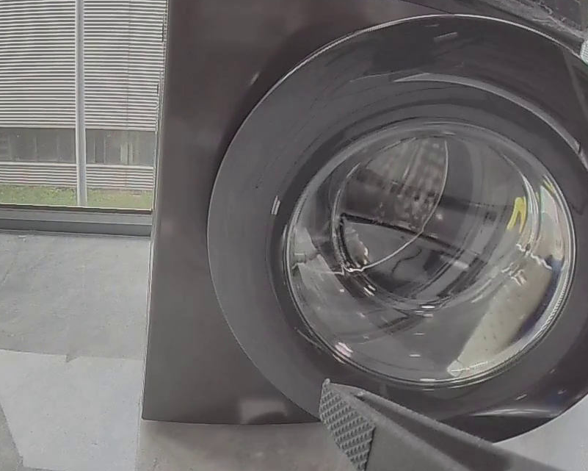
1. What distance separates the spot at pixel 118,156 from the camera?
Approx. 1079mm.
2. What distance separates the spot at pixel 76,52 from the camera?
Approx. 881mm.
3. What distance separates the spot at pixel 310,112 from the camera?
Approx. 390mm.
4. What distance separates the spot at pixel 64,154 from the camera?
Approx. 1017mm.
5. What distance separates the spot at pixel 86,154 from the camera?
Approx. 1041mm.
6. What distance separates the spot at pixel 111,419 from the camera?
Approx. 617mm.
